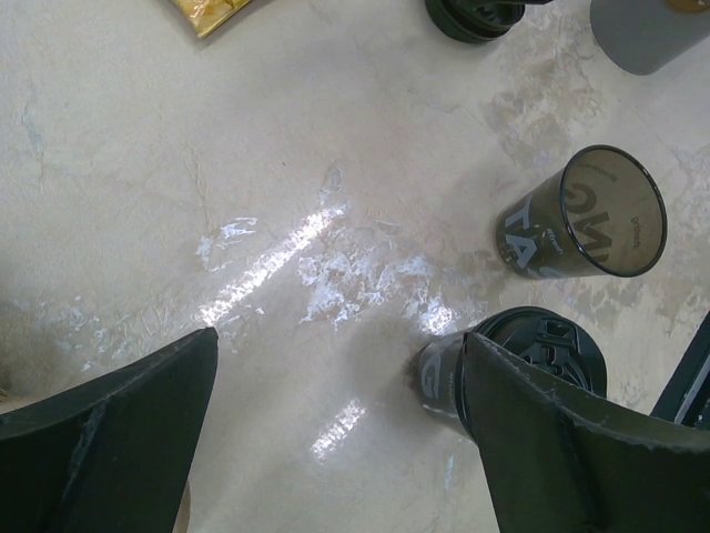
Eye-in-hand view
Question: Report the distance the yellow snack bag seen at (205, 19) lies ahead of the fingertips along the gripper's heading. (in cm) Answer in JSON.
Answer: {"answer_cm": 24.7}

Question: How much more must the gripper move forward for its fingers to be level with the cup seen at (595, 221)? (in cm) Answer in JSON.
Answer: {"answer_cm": 16.8}

Question: Tell me the sideways distance I'd have to cover to line up with the yellow snack bag. (in cm) Answer in JSON. Positive means right.
Answer: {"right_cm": -9.8}

